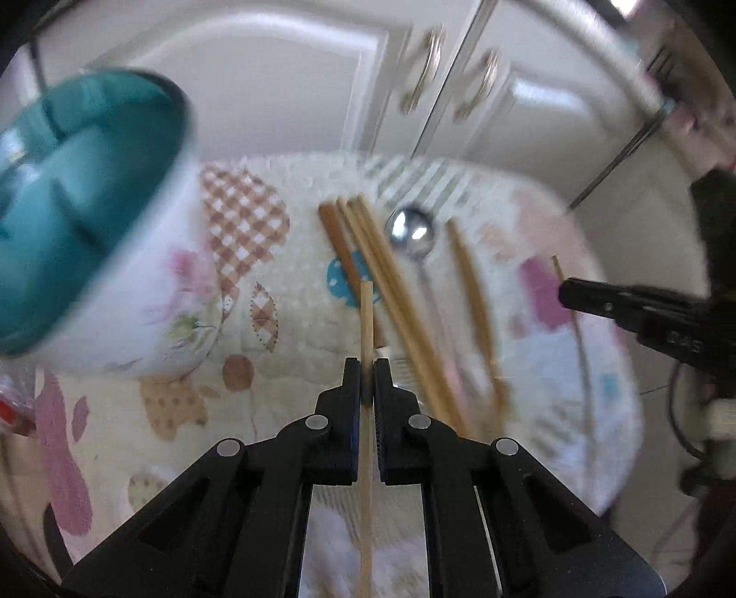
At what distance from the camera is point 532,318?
21.2 centimetres

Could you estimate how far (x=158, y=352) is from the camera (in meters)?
0.090

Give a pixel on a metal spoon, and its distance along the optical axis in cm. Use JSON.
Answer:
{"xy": [411, 229], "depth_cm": 19.6}

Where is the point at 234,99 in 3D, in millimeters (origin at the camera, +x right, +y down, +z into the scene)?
(-127, -198, 205)

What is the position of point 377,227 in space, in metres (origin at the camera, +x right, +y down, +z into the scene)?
(0.010, -0.055, 0.207)

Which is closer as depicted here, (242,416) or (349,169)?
(242,416)

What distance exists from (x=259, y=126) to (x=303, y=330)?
0.229 m

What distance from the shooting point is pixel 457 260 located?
214 mm

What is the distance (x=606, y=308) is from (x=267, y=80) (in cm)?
32.9

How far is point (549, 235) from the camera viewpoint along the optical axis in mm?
267

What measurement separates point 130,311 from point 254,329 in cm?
10.1

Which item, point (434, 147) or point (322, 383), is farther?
point (434, 147)

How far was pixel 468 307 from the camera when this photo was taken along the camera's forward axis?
20.0cm

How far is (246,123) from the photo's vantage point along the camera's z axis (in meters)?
0.237

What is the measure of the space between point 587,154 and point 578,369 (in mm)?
413

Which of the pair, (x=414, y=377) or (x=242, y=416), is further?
(x=414, y=377)

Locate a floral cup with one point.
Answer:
(115, 257)

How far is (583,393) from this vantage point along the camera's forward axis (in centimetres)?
19.4

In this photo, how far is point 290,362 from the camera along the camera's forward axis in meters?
0.158
